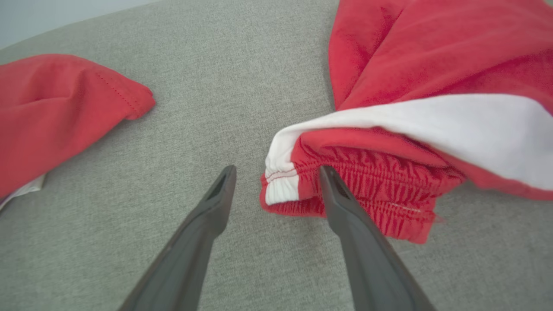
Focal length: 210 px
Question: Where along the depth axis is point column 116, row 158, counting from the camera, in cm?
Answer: 14.7 centimetres

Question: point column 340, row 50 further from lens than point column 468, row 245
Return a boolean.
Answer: true

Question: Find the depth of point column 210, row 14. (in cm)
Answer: 21.1 centimetres

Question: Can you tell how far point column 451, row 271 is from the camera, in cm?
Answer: 11.7 centimetres

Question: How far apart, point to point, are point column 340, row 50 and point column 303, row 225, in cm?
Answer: 12.5 centimetres

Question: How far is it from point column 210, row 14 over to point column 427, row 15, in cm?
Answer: 18.9 centimetres

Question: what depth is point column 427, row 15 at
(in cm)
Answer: 11.7 centimetres

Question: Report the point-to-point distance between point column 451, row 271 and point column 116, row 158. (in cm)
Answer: 22.5 centimetres

